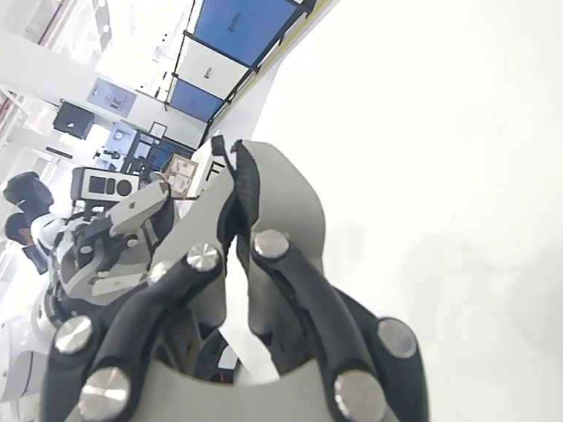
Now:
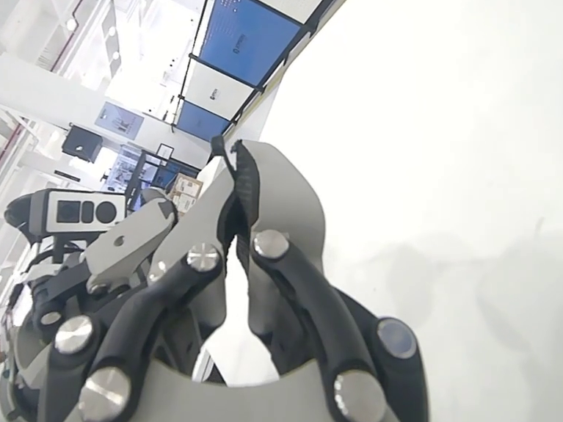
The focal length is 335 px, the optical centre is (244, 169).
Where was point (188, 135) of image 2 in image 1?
[181, 114]
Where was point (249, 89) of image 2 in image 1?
[243, 69]
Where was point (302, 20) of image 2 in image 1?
[298, 0]
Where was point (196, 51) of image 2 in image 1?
[190, 28]
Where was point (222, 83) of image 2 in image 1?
[216, 62]
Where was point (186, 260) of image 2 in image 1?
on the gripper
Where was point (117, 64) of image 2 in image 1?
[108, 37]
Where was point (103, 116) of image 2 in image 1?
[95, 92]
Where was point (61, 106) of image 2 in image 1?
[51, 81]
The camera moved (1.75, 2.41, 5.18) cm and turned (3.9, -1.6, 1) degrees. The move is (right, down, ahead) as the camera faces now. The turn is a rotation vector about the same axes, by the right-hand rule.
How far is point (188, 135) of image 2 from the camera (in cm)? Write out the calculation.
In image 1: (181, 114)
Lens distortion: small
Corrected for the turn = (181, 114) rotated by (-3.9, 1.6, -1) degrees = (190, 138)
Parallax in y = 138 - 135 = 3 px, too small to triangulate
Depth by eye: about 516.9 cm
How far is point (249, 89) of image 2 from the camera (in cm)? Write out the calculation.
In image 1: (243, 69)
Lens distortion: small
Corrected for the turn = (243, 69) rotated by (-3.9, 1.6, -1) degrees = (251, 93)
Parallax in y = 93 - 89 = 4 px, too small to triangulate
Depth by eye: about 422.0 cm
